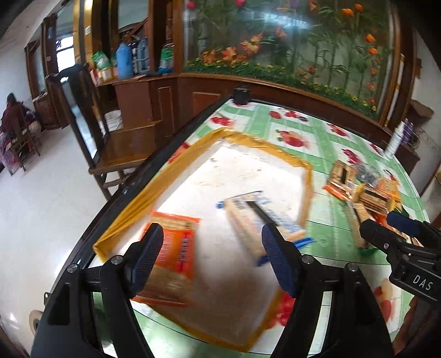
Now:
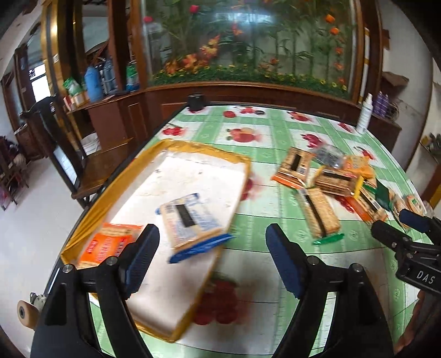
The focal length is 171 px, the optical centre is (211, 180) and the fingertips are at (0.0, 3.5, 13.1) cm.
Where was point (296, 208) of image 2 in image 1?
[344, 219]
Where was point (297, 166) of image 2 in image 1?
[345, 179]
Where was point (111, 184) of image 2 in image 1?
[164, 167]
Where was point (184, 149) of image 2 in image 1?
[244, 142]
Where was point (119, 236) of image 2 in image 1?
[178, 230]
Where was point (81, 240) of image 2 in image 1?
[122, 230]
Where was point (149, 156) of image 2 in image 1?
[208, 143]
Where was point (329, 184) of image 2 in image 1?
[370, 201]
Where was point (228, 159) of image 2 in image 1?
[289, 161]
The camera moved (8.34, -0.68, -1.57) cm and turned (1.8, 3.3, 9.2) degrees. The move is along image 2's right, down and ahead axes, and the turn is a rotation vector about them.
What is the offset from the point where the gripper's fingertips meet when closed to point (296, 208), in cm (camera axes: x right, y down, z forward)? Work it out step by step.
In image 1: (344, 219)
Lens distortion: too large to triangulate
Estimated depth ≈ 24.2 cm
Right of the camera ≈ 13.2 cm
Down from the camera ≈ 4.5 cm
From the fingertips = (right, down, depth) − fingertips = (13.2, 4.5, 24.2) − (0.0, 3.5, 13.1) = (13.2, 1.0, 11.1) cm
Between the fingers? no
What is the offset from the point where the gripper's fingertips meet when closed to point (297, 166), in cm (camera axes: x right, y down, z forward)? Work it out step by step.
In image 1: (345, 179)
Lens distortion: too large to triangulate
Estimated depth ≈ 28.8 cm
Right of the camera ≈ 16.0 cm
Down from the camera ≈ -2.6 cm
From the fingertips = (right, down, depth) − fingertips = (16.0, -2.6, 28.8) − (0.0, 3.5, 13.1) = (16.0, -6.1, 15.7) cm
Between the fingers? no
